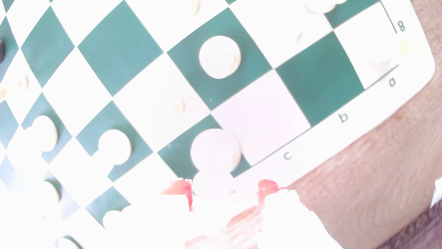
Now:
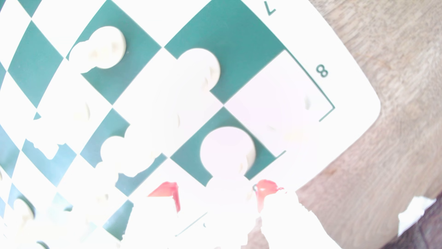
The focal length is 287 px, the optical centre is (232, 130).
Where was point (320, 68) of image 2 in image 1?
[400, 24]
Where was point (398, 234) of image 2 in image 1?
[431, 204]
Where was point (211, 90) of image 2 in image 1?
[324, 14]
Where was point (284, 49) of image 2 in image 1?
[378, 1]
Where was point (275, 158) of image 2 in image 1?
[363, 90]
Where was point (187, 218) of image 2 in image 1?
[268, 146]
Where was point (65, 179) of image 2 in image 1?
[128, 85]
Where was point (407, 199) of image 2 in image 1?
out of view
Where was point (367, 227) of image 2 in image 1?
[413, 187]
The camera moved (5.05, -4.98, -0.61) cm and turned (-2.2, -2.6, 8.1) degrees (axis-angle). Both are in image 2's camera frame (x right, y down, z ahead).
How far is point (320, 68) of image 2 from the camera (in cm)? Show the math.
In image 1: (400, 24)
Lens distortion: too large to triangulate
Depth by eye: about 12.0 cm
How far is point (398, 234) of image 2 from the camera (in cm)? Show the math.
In image 1: (431, 204)
Lens distortion: too large to triangulate
Depth by eye: about 16.9 cm
